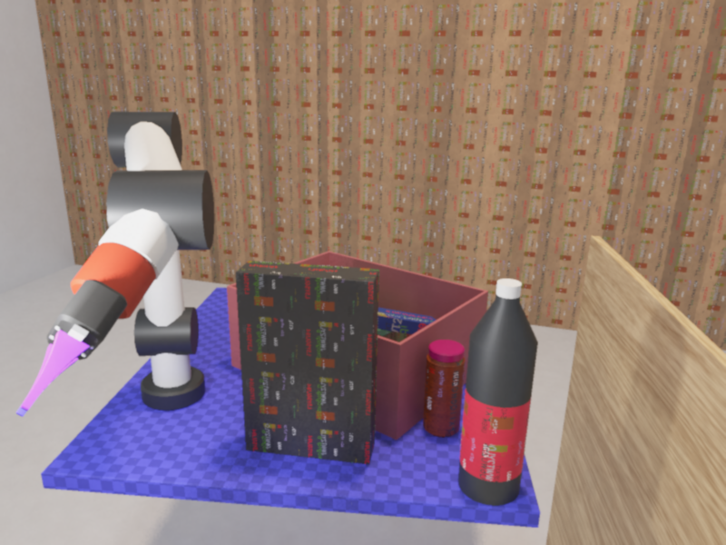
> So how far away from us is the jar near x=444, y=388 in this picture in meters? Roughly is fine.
Maybe 0.92 metres.
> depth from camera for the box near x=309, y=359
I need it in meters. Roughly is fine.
Estimated at 0.85 metres.
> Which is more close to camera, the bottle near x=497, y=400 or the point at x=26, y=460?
Should be the bottle near x=497, y=400.
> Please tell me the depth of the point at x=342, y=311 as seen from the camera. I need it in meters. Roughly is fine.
It's about 0.82 metres away.
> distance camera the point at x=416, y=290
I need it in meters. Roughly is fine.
Estimated at 1.22 metres.
